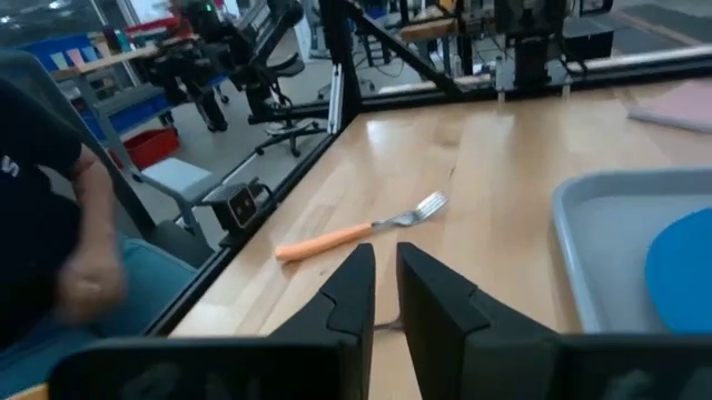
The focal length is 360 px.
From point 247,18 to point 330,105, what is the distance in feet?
1.026

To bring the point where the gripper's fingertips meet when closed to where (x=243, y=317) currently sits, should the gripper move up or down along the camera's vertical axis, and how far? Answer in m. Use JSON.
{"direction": "down", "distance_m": 0.093}

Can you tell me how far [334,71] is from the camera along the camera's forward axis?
78.3cm

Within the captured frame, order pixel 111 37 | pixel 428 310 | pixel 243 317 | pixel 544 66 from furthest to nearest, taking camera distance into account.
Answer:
pixel 111 37 → pixel 544 66 → pixel 243 317 → pixel 428 310

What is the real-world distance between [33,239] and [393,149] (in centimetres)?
64.9

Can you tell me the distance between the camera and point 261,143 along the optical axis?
347.2 cm

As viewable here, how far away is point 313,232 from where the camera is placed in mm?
438

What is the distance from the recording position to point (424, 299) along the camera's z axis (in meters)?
0.080

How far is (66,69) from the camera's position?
2803mm

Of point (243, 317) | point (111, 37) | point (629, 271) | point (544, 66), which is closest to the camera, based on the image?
point (629, 271)

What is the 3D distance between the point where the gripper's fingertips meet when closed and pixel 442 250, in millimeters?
267

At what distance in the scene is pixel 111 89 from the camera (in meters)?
3.294

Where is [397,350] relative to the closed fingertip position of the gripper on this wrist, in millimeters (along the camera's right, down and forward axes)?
(22, 97, 166)

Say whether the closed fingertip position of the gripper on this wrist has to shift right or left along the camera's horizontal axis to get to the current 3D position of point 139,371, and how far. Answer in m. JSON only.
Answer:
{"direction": "left", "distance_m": 0.031}

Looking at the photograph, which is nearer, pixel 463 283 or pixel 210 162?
pixel 463 283

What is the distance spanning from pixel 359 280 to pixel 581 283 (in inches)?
10.01

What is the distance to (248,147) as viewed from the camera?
346.9cm

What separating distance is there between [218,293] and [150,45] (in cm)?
383.1

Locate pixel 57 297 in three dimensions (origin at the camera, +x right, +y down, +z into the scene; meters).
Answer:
(-0.568, 0.189, 0.684)

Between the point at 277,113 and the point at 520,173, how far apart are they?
24.96 inches

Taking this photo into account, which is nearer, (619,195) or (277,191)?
(619,195)

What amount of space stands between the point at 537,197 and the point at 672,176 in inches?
4.78

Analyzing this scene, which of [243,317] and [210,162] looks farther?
[210,162]

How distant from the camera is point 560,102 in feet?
2.024

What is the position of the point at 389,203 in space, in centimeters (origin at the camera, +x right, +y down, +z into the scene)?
(4.4, 0.7, 45.7)

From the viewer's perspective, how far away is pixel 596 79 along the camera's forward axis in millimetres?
634

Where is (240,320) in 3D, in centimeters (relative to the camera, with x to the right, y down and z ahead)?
(-10.6, 11.4, 33.6)
